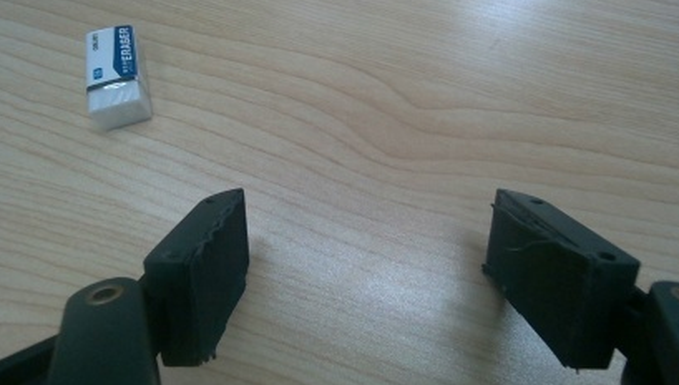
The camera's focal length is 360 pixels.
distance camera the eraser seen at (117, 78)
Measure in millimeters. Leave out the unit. 127
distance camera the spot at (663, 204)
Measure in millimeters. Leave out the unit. 117
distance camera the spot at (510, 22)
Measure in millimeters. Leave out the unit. 160
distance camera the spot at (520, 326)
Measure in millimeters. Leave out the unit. 99
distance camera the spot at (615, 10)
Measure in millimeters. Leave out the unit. 164
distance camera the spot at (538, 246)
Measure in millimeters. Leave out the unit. 73
